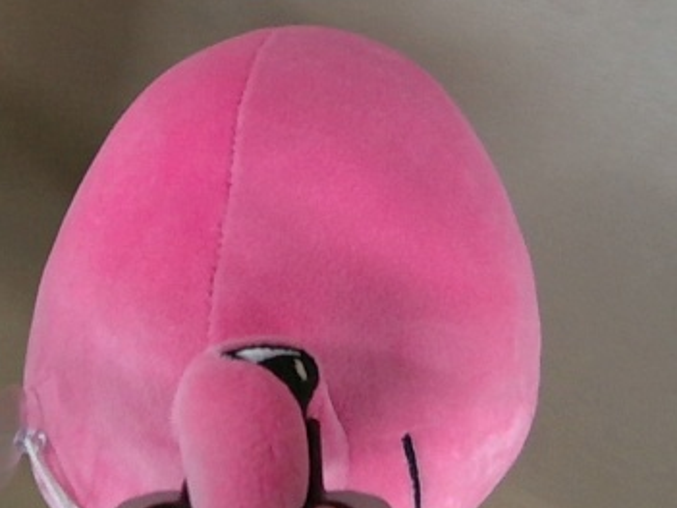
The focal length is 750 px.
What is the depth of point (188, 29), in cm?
45.7
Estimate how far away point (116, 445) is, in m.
0.164
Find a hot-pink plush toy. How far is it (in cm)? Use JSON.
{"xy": [296, 192], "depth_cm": 18.1}
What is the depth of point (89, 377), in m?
0.171
